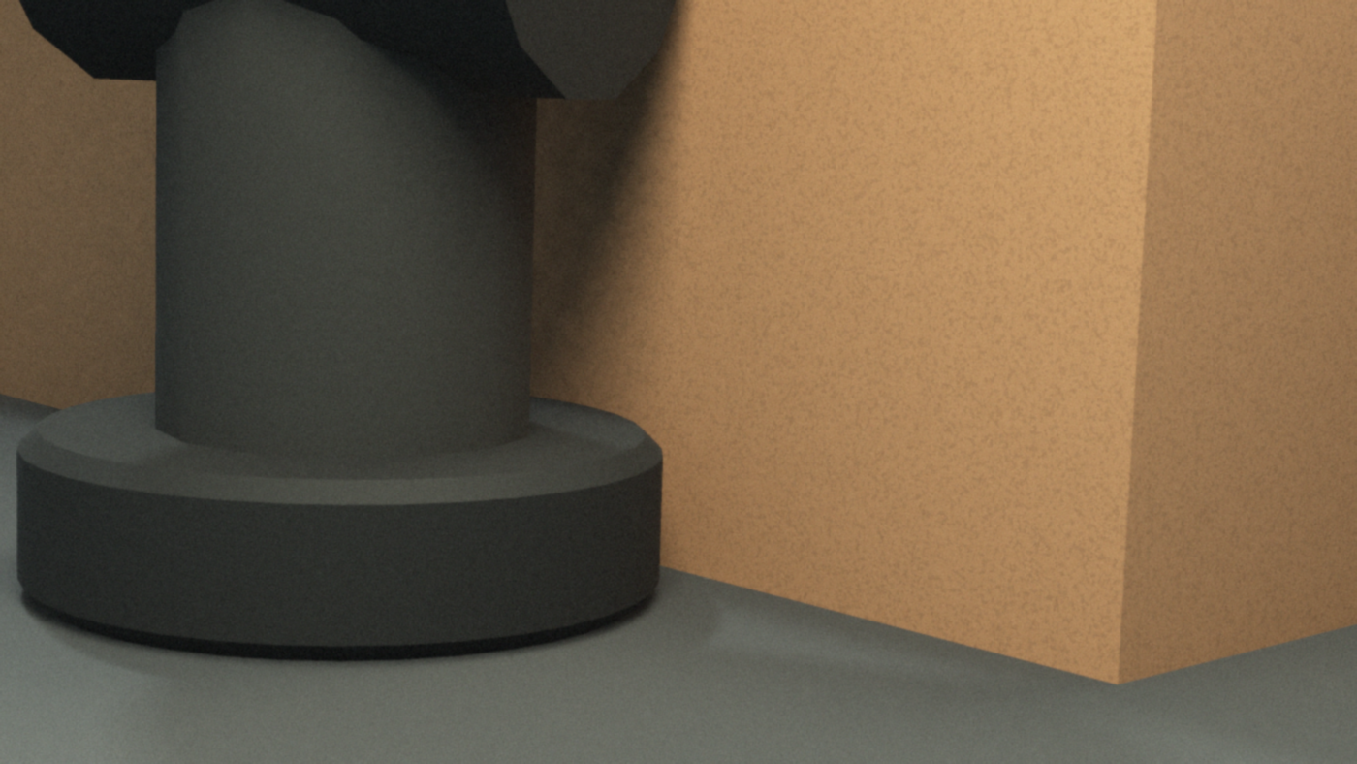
the surface at (587, 585) depth from viewpoint - 49 centimetres
the surface at (925, 484) camera range - 50 centimetres
the surface at (587, 585) → the surface at (414, 232) length - 8 centimetres
the surface at (867, 74) ↔ the surface at (366, 475) distance - 13 centimetres
estimated depth of the surface at (1145, 243) - 46 centimetres
the surface at (414, 232) z-depth - 49 centimetres
range to the surface at (366, 475) - 47 centimetres
